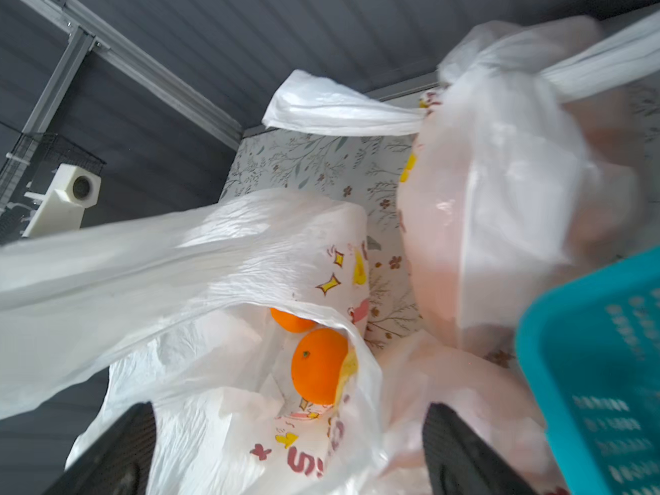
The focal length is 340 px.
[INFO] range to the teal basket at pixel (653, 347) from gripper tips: 25.8 centimeters
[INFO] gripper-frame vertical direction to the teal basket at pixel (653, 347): down
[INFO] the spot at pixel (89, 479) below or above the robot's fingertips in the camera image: below
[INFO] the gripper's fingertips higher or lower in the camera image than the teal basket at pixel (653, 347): lower
